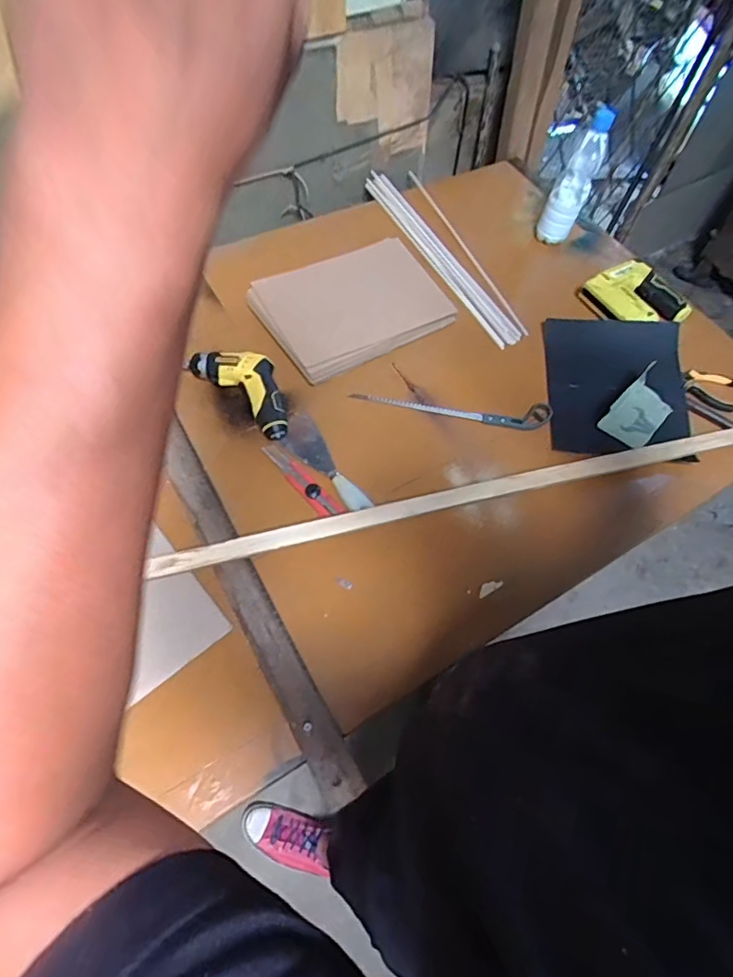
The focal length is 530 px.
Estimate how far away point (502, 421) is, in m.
0.85
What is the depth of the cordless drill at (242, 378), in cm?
81.5
